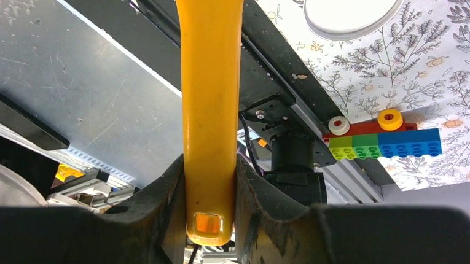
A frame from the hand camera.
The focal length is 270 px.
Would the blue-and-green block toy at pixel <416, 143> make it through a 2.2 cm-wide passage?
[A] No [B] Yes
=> [A]
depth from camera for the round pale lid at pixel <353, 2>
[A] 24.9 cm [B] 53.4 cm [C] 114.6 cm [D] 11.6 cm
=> [A]
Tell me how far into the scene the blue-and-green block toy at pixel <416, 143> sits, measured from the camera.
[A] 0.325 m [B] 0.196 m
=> [A]
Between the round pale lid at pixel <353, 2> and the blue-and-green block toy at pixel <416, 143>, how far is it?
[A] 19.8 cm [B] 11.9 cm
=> [A]
